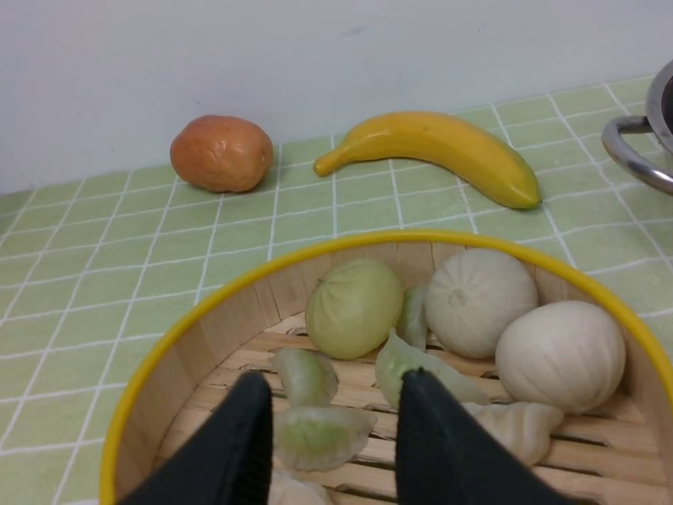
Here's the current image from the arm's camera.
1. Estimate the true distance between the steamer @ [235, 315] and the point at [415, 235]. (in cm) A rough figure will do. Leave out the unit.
10
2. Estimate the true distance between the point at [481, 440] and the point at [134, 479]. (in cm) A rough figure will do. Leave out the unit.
20
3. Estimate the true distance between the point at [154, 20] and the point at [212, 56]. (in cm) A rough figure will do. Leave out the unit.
5
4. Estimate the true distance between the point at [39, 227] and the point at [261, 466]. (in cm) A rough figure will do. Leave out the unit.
44
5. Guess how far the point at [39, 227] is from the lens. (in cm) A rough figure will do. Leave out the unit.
48
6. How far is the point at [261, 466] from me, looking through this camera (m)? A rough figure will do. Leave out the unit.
0.10
